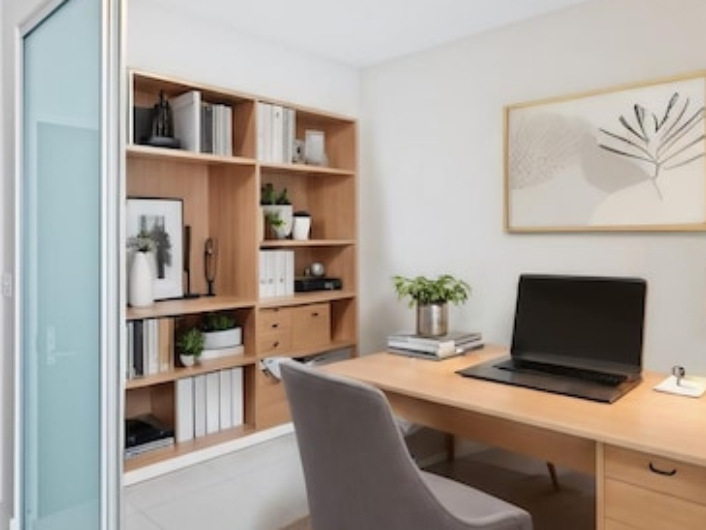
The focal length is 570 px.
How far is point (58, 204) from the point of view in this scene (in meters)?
1.93

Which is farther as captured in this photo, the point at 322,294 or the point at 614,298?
the point at 322,294

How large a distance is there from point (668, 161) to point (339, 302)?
1992 millimetres

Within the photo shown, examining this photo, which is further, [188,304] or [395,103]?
[395,103]

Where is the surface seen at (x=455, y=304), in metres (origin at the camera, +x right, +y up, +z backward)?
(0.55, -0.22, -3.38)

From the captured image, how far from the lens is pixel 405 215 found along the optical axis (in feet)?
12.3

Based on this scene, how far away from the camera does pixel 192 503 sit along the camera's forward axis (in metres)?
2.65

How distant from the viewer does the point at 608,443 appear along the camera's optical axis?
1.91 m

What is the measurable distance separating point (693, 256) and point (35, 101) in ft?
9.42

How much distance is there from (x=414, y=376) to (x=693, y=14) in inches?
78.4

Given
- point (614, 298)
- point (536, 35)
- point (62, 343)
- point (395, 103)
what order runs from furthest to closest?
point (395, 103) → point (536, 35) → point (614, 298) → point (62, 343)

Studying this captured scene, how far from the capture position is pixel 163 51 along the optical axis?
2916 millimetres

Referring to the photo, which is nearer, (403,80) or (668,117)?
(668,117)

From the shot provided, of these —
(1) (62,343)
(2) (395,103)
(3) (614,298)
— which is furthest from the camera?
(2) (395,103)

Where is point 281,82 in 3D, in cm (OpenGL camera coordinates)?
(-46, 115, -353)

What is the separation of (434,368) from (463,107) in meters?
1.63

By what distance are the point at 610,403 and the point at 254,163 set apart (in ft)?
6.55

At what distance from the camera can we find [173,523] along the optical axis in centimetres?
249

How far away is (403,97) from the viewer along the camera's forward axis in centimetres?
376

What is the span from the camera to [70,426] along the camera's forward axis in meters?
1.90

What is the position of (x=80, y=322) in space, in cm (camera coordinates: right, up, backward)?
(-93, -20, -183)

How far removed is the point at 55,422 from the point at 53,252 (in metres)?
0.64

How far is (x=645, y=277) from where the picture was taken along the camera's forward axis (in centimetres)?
293
